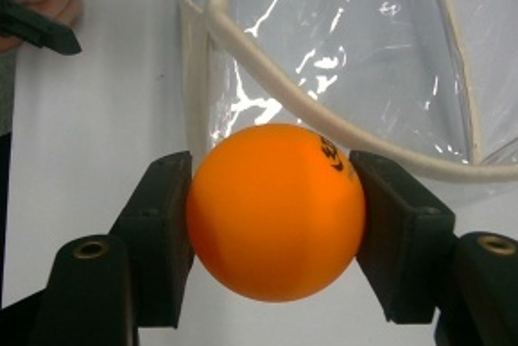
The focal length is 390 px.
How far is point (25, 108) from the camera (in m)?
0.344
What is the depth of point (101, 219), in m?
0.319
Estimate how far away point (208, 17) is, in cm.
11.2
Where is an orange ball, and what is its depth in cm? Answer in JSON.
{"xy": [276, 199], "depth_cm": 8.2}
